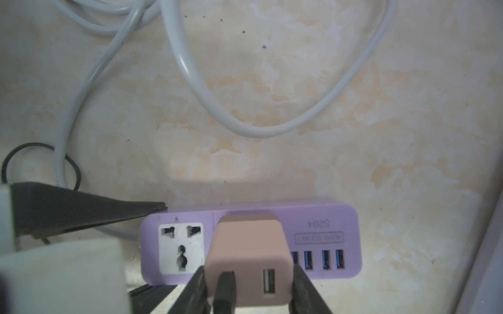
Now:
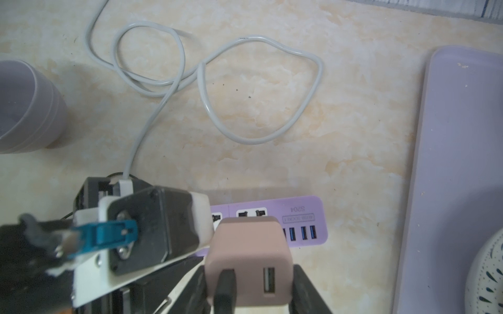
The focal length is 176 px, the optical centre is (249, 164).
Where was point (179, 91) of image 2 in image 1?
[144, 26]
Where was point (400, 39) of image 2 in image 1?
out of view
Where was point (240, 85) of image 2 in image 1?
[250, 25]
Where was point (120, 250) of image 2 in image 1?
moved
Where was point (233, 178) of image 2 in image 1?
[233, 181]
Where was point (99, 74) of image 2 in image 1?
out of view
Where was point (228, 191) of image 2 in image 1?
[224, 200]
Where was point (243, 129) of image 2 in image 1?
[251, 104]
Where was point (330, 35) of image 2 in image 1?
out of view
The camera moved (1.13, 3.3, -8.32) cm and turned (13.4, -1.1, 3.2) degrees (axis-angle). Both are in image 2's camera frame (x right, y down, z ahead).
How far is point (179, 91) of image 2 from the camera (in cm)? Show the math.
Match in image 1: (144, 26)
Lens distortion: small, but non-square pixels can throw off triangulation
Depth by eye ≈ 26.9 cm
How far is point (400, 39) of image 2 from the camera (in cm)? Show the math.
Match in image 1: out of view, so can't triangulate
Depth by eye ≈ 26.7 cm
